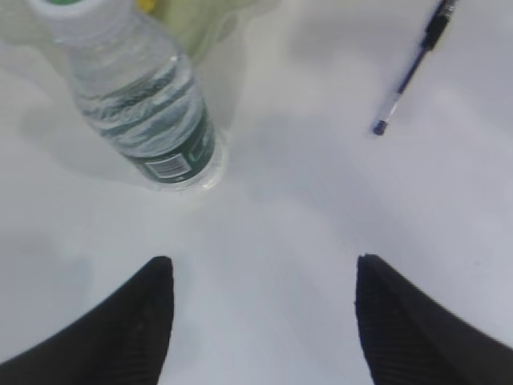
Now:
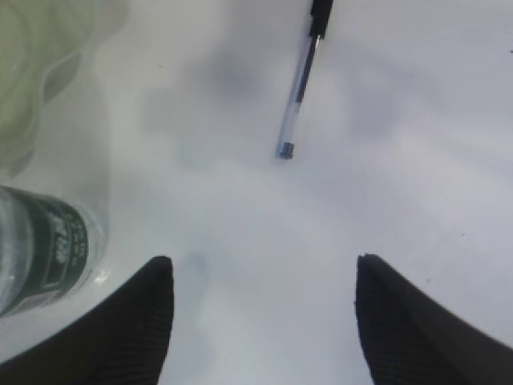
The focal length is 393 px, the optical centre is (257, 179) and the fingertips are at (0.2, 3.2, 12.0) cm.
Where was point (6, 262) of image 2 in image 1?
[188, 114]
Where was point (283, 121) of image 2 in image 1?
[383, 104]
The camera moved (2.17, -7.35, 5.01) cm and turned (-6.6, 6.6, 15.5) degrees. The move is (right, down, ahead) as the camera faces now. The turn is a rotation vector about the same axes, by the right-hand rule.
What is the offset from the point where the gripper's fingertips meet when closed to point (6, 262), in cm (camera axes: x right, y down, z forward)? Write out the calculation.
Match in image 1: (188, 114)
Lens distortion: small
Corrected for the turn = (188, 114) rotated by (6.6, -6.6, -15.5) degrees = (116, 93)
Parallax in y = 93 - 262 = -169 px
Pixels from centre = 93 - 179 = -86 px
Depth = (focal length * move down - pixels from centre * move ahead) / parallax = (393 * (-7.35) - (-86) * 5.01) / (-169) = (-2888.55 - (-430.86)) / (-169) = -2457.69 / (-169) = 14.5 cm
Right of the camera = (x - centre x) * depth / focal length = (6 - 257) * 14.5 / 393 = -9.3 cm
Down from the camera = (y - centre y) * depth / focal length = (262 - 179) * 14.5 / 393 = 3.1 cm
From the fingertips = (right, down, depth) - fingertips = (-9.3, 3.1, 14.5) - (0.2, 3.2, 12.0) = (-9.5, -0.1, 2.5) cm
Between the fingers? no
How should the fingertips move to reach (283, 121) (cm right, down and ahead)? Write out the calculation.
Match in image 1: (383, 104)
Lens distortion: small
Corrected for the turn = (383, 104) rotated by (6.6, -6.6, -15.5) degrees = (308, 33)
Parallax in y = 33 - 121 = -88 px
Pixels from centre = 33 - 179 = -146 px
Depth = (focal length * move down - pixels from centre * move ahead) / parallax = (393 * (-7.35) - (-146) * 5.01) / (-88) = (-2888.55 - (-731.46)) / (-88) = -2157.09 / (-88) = 24.5 cm
Right of the camera = (x - centre x) * depth / focal length = (283 - 257) * 24.5 / 393 = 1.6 cm
Down from the camera = (y - centre y) * depth / focal length = (121 - 179) * 24.5 / 393 = -3.6 cm
From the fingertips = (right, down, depth) - fingertips = (1.6, -3.6, 24.5) - (0.2, 3.2, 12.0) = (1.4, -6.8, 12.5) cm
Between the fingers? no
